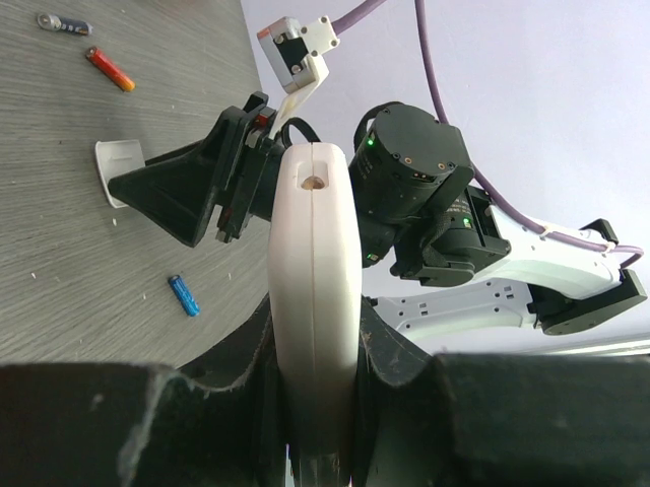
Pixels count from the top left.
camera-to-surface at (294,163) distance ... 0.094 metres.
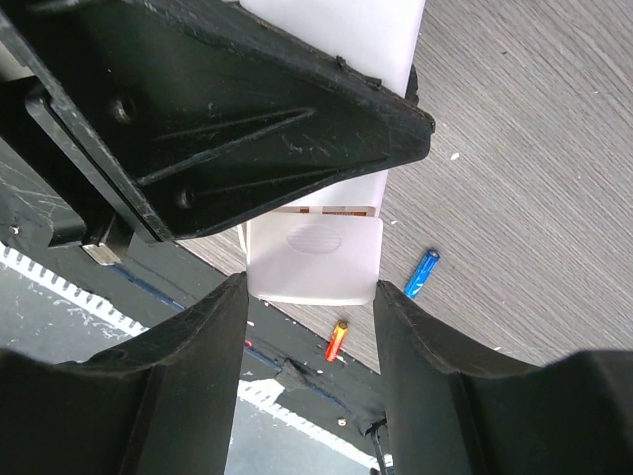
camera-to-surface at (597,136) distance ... 0.236 metres.
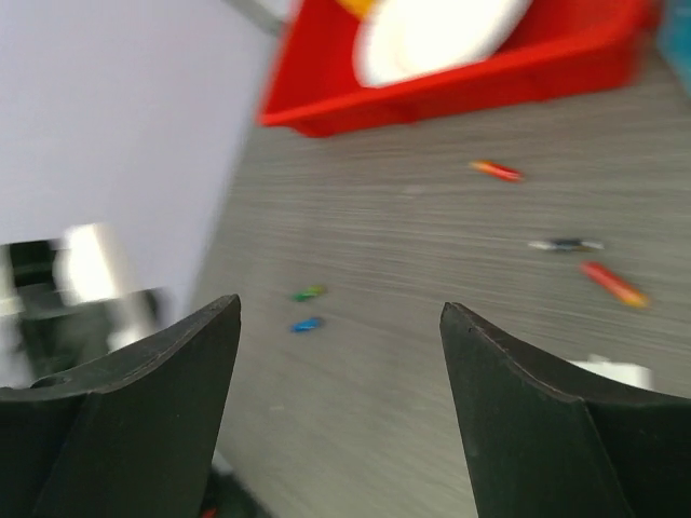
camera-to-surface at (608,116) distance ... 0.322 metres.
